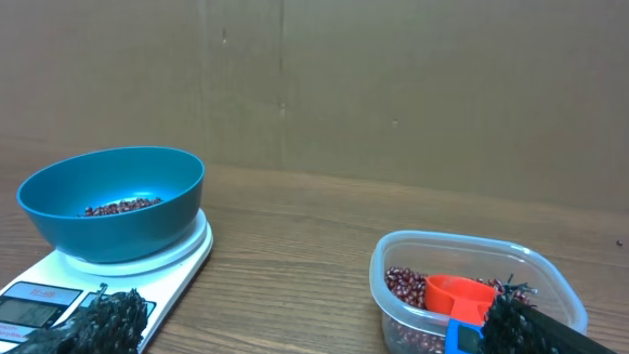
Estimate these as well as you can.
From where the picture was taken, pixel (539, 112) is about 528 mm away.
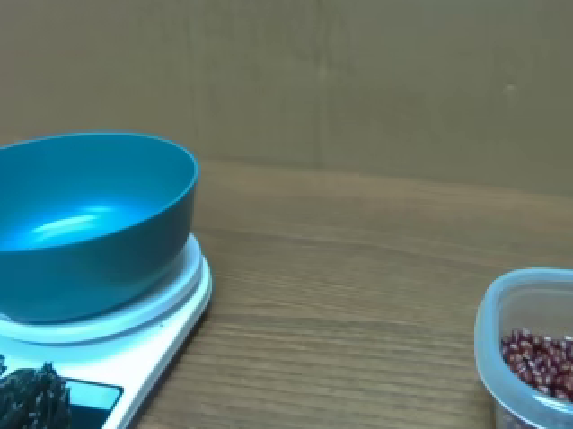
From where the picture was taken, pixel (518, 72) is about 534 mm away.
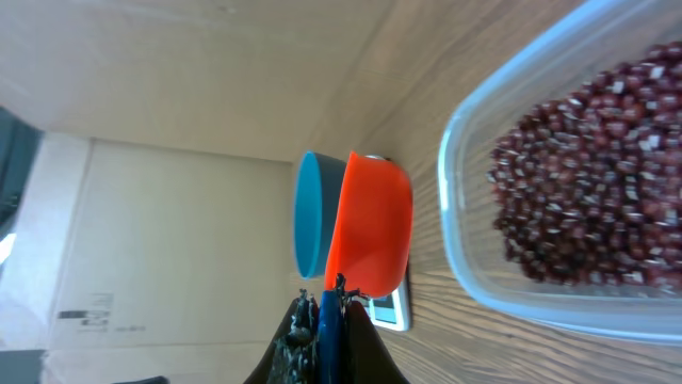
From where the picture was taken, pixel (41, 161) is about 1018 mm away.
